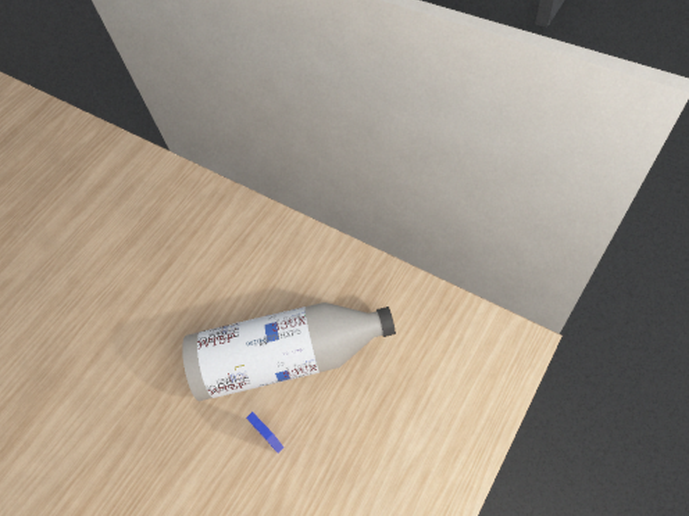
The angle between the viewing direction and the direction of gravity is 31 deg.
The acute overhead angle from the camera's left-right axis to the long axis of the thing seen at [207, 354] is 12 deg.
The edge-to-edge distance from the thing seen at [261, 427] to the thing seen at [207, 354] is 3.2 cm.
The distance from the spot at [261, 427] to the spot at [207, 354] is 9.0 cm.
